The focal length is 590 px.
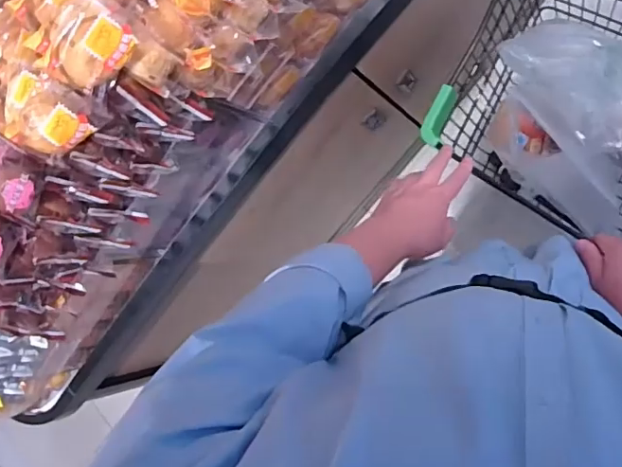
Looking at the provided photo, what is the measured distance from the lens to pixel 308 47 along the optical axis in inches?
32.83

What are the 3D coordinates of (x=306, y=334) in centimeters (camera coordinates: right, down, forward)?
(-0.4, 8.1, 46.5)

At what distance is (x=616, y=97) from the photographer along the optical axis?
0.795 m

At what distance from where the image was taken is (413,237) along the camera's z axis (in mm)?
629

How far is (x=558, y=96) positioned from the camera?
2.457 feet

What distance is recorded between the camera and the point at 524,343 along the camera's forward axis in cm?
35.8

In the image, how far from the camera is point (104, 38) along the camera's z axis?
0.563 metres

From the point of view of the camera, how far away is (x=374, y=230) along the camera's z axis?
2.034 feet

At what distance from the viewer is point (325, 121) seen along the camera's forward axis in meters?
0.997

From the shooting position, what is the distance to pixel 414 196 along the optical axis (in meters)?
0.667

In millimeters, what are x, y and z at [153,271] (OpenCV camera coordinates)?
(-276, 73, 1003)

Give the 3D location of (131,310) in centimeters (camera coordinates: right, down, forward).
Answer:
(-33.0, 14.8, 104.0)
